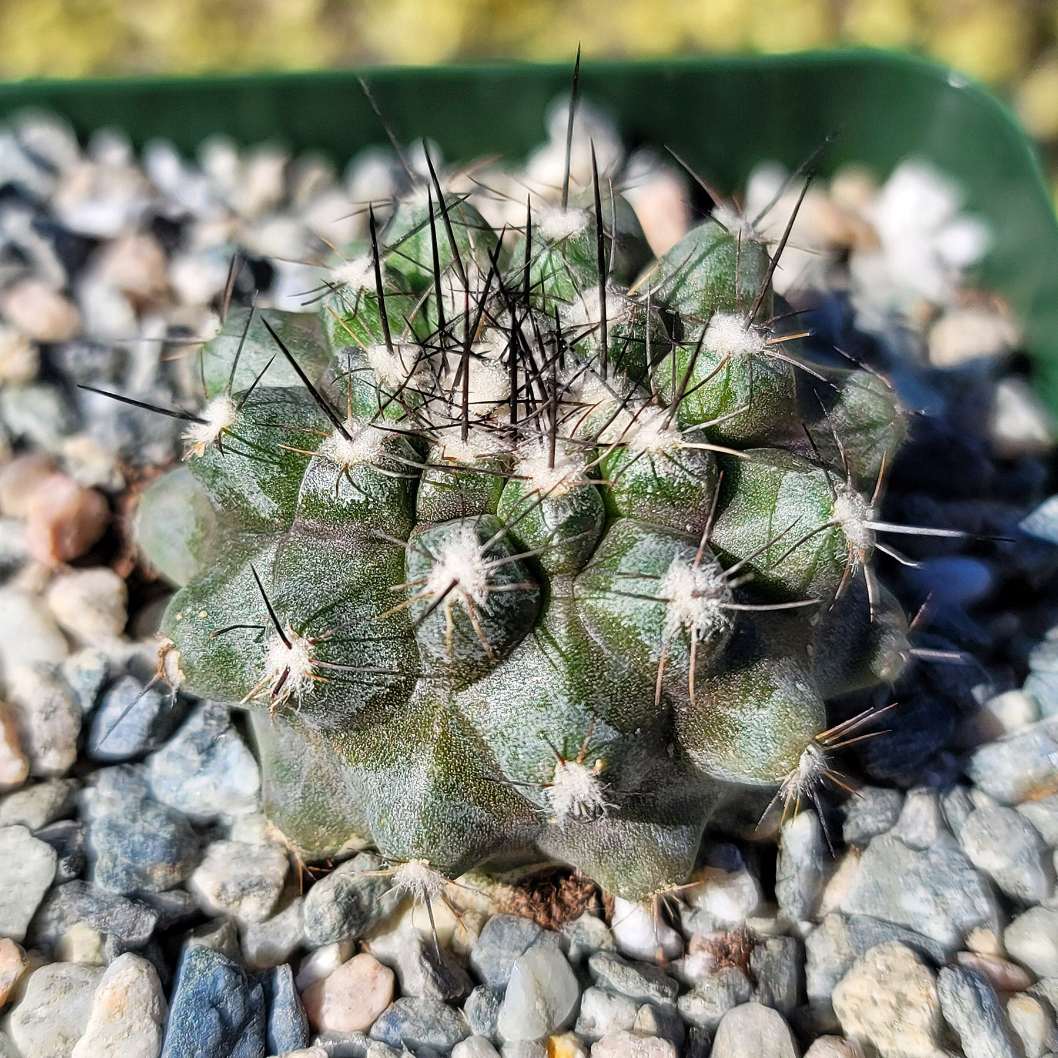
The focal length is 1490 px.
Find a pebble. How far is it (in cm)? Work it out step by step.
Position in the image: (920, 891)
Edges: (856, 873), (997, 913)
Apparent size = sqrt((997 - 856)**2 + (913 - 873)**2) = 147 px
Actual size ~ 1.1 cm
Depth = focal length * actual size / apparent size = 1490 * 1.1 / 147 = 11.1 cm
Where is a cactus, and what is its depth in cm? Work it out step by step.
Position in the image: (531, 539)
Edges: (161, 566), (875, 518)
Apparent size = sqrt((875 - 161)**2 + (566 - 518)**2) = 716 px
Actual size ~ 4.8 cm
Depth = focal length * actual size / apparent size = 1490 * 4.8 / 716 = 10.0 cm
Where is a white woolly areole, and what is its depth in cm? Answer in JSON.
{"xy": [460, 569], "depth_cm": 9.0}
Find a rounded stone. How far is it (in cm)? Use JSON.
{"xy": [349, 995], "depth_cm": 10.9}
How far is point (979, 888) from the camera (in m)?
0.113
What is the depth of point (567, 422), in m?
0.099
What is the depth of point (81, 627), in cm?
13.0
